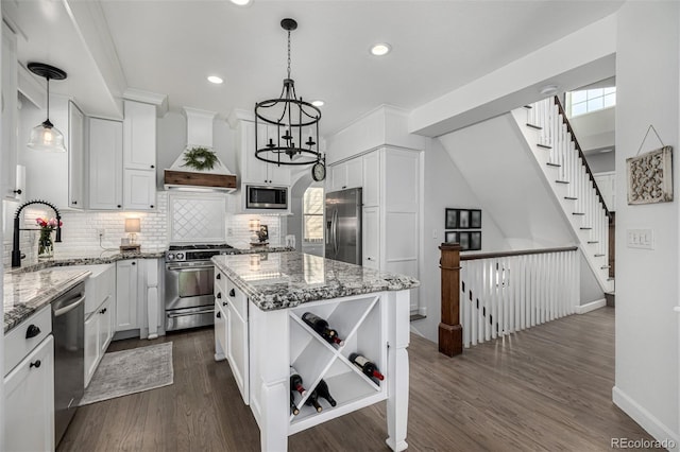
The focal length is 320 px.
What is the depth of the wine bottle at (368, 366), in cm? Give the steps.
Edges: (352, 353), (383, 380)
Real span ~ 22.0 cm
Span in pixels = sqrt((383 - 352)**2 + (380 - 353)**2) = 41 px
Depth = focal length * real span / span in pixels = 320 * 22.0 / 41 = 171.7 cm
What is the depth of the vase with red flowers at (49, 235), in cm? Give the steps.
Edges: (43, 218), (45, 258)
Real span ~ 36.0 cm
Span in pixels = sqrt((45 - 43)**2 + (258 - 218)**2) = 40 px
Depth = focal length * real span / span in pixels = 320 * 36.0 / 40 = 288.0 cm
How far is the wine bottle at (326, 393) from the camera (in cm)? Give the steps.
Edges: (320, 380), (334, 407)
Real span ~ 15.6 cm
Span in pixels = sqrt((334 - 320)**2 + (407 - 380)**2) = 30 px
Depth = focal length * real span / span in pixels = 320 * 15.6 / 30 = 166.4 cm
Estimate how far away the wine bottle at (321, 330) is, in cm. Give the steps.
Edges: (304, 313), (340, 343)
Real span ~ 24.4 cm
Span in pixels = sqrt((340 - 304)**2 + (343 - 313)**2) = 47 px
Depth = focal length * real span / span in pixels = 320 * 24.4 / 47 = 166.1 cm
